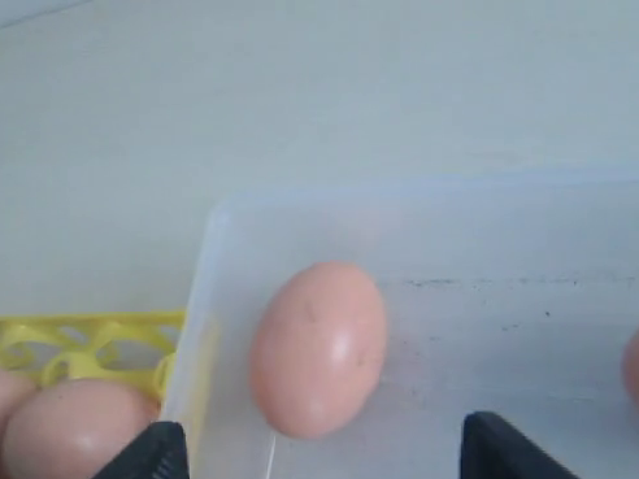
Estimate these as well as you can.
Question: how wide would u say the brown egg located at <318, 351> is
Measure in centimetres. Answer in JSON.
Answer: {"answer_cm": 4.1}

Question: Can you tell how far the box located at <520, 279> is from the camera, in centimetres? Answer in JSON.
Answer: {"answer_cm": 21.4}

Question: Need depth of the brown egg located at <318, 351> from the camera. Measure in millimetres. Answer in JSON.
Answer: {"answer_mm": 186}

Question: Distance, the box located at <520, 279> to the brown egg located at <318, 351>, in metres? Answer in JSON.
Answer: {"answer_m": 0.076}

